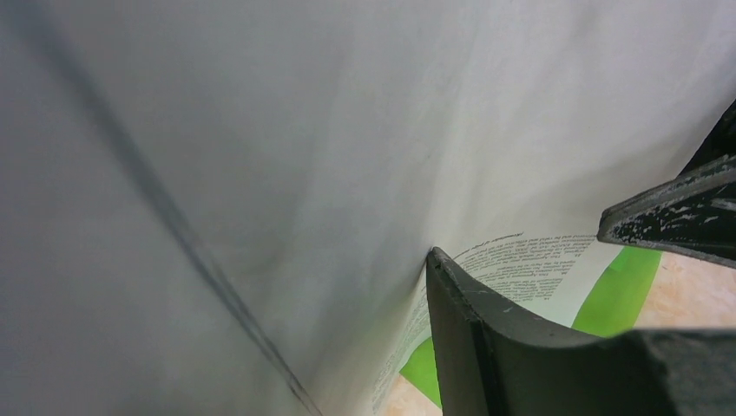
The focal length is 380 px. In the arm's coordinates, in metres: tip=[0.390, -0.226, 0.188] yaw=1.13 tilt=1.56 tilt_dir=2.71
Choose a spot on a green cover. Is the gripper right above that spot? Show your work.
Green cover: pixel (614, 301)
Spot straight below the gripper: (374, 256)
Offset right in the image ~ 0.195 m
Offset up in the image ~ 0.059 m (measured in the arm's xy plane; from this camera angle, the point appears below the landing spot)
Image right, in the arm's axes = (cos(yaw), sin(yaw)) = (cos(1.13), sin(1.13)) = (0.427, 0.904)
Image up, in the arm's axes = (-sin(yaw), cos(yaw)) = (-0.904, 0.427)
Move = offset right * image right + offset up * image up = 0.195 * (0.427, 0.904) + 0.059 * (-0.904, 0.427) = (0.030, 0.201) m
Goal = tip + move = (0.390, -0.226) + (0.030, 0.201) = (0.420, -0.025) m
Distance to move = sqrt(0.030**2 + 0.201**2) = 0.203 m
Lined up (within 0.02 m)? 0.203 >= 0.02, so no
